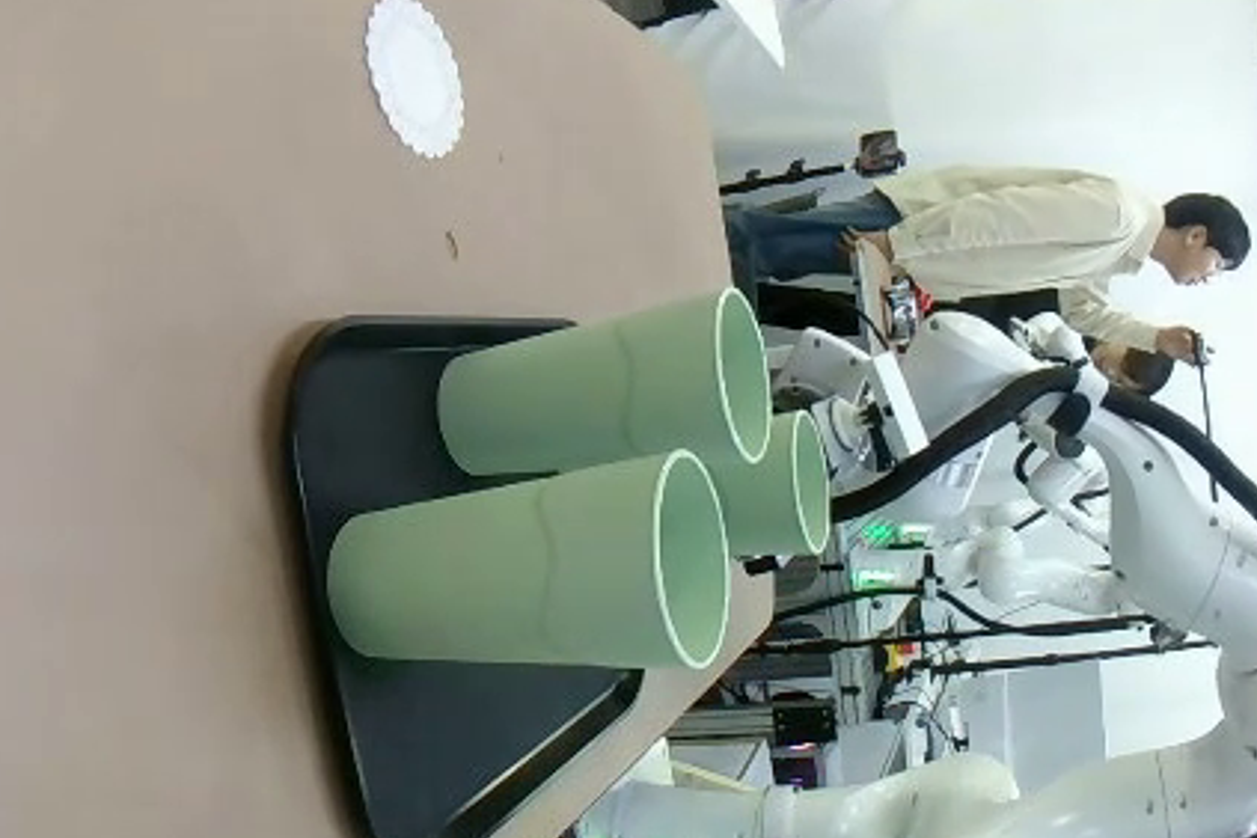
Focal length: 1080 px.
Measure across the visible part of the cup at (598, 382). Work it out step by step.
Actual size ≈ 16.0 cm
Edges: (442, 391), (766, 374)
Size in pixels = sqrt((766 - 442)^2 + (391 - 374)^2) = 324 px
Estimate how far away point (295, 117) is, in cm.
44.8
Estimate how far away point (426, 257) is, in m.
0.567
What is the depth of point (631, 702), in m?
0.746
